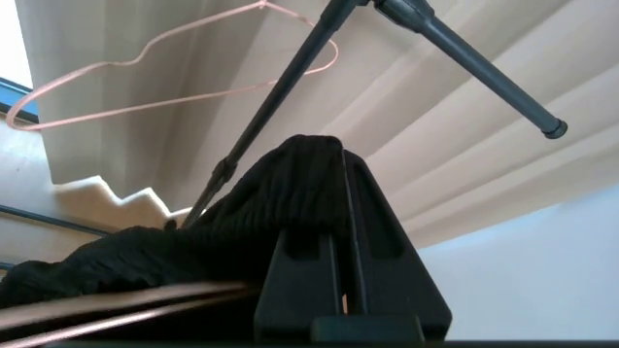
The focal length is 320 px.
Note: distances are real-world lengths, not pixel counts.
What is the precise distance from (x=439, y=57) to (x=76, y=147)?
1101 millimetres

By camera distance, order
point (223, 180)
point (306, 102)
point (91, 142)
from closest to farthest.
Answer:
point (223, 180)
point (306, 102)
point (91, 142)

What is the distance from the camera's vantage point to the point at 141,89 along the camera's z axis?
29.30 inches

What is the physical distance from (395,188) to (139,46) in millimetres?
738

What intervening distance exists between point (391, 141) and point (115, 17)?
639mm

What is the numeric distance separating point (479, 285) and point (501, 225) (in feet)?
0.698

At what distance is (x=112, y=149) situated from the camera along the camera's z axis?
977 millimetres

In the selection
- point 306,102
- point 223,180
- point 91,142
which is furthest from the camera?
point 91,142

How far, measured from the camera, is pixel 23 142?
1.018m

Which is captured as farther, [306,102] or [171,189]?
[171,189]

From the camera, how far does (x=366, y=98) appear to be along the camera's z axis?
0.675 m

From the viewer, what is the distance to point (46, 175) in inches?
40.18

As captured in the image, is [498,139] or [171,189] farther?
[171,189]

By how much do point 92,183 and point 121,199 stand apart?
111 mm

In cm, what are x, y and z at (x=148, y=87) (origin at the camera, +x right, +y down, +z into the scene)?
(-38.4, -20.5, 73.3)

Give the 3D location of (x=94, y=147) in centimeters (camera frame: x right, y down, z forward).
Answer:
(-69.4, -8.6, 99.3)

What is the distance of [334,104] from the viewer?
0.699 m

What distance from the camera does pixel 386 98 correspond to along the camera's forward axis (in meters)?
0.668

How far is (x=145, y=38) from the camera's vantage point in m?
0.614

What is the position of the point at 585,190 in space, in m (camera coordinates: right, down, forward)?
(0.744, 0.043, 0.835)

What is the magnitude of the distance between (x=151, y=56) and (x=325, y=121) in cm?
40.4

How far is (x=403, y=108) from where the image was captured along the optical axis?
0.681 m

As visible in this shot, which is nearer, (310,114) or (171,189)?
(310,114)
